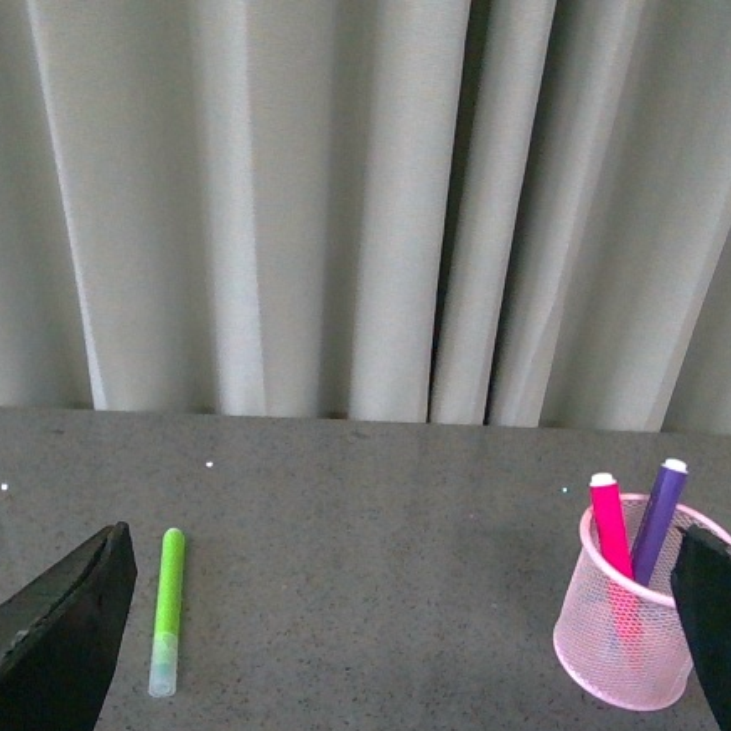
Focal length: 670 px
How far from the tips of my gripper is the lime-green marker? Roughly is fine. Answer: 36 cm
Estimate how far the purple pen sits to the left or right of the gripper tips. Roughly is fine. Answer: right 18 cm
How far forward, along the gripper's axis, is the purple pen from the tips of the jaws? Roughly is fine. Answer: 23 cm
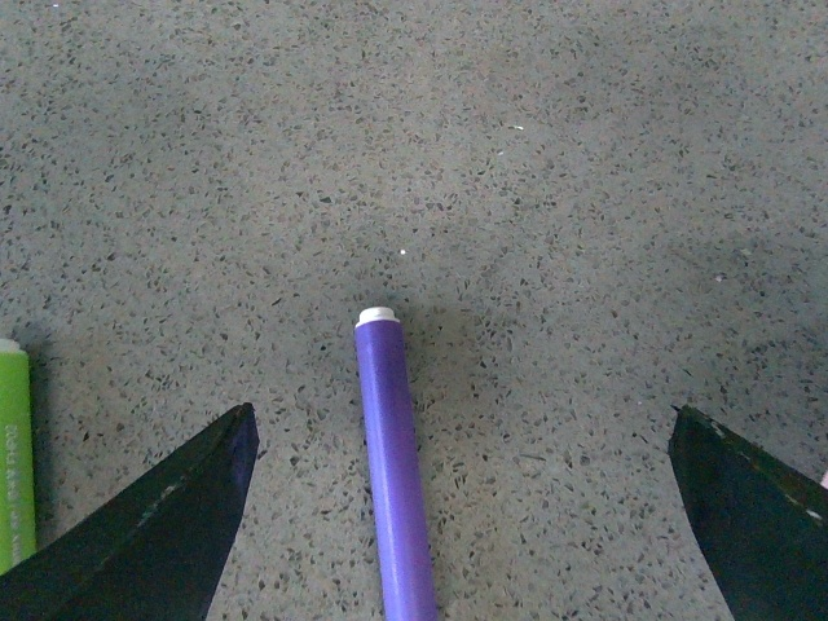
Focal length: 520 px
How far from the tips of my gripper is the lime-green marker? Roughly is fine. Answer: 14 cm
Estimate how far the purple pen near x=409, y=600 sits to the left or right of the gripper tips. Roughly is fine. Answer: left 1 cm
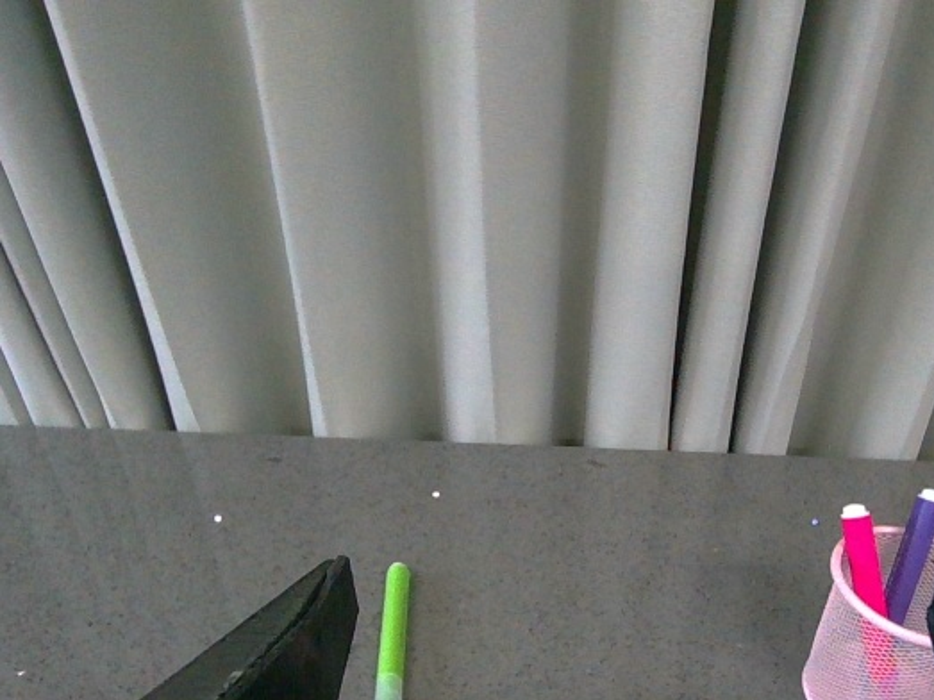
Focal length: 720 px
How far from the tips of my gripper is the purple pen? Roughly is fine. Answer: 34 cm
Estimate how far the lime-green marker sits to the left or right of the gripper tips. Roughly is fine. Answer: left 12 cm
